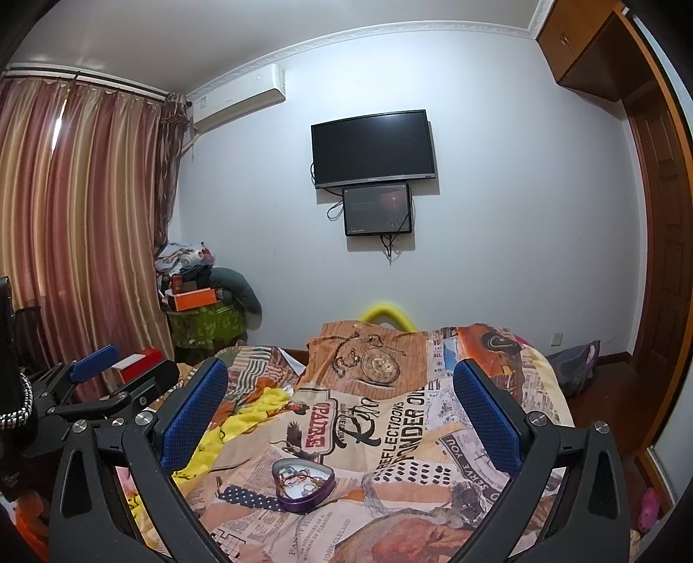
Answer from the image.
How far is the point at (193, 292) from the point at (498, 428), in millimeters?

Just about 1759 mm.

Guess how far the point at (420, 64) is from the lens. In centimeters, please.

It's 126.7 cm away.

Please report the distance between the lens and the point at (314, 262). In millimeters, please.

I'd estimate 1768 mm.

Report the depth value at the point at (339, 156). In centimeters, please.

I'd estimate 150.9 cm.

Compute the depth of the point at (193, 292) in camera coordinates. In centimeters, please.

It's roughly 153.8 cm from the lens.

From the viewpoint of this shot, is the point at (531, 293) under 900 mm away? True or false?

false

